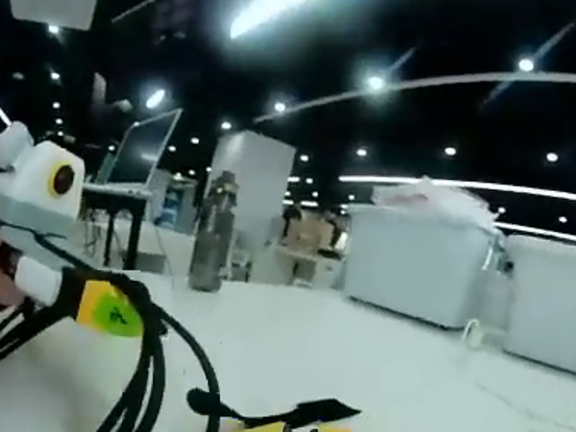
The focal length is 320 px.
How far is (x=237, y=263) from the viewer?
426.2cm

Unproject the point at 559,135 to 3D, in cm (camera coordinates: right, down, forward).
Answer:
(318.0, -116.0, 277.9)

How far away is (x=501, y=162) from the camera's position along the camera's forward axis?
158.08 inches

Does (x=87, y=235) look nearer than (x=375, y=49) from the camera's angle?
Yes

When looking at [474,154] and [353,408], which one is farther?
[474,154]

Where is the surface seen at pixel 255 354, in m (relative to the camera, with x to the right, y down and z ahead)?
(-0.037, 0.151, 0.331)

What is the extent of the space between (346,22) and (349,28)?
89 millimetres

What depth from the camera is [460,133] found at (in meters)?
3.914

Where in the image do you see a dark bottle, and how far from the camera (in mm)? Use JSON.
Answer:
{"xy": [208, 229], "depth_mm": 604}

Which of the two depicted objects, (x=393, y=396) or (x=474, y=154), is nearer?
(x=393, y=396)

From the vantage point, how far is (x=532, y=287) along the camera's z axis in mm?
489

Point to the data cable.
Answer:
(49, 408)

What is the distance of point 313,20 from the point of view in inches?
110.80

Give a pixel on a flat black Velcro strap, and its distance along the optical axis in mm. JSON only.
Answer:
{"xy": [309, 409], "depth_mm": 218}

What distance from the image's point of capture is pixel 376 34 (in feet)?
8.980

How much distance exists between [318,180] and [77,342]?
19.422 feet

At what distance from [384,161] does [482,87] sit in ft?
8.316

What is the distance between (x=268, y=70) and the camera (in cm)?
394.5

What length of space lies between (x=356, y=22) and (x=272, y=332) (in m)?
3.090

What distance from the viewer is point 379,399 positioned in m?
0.257
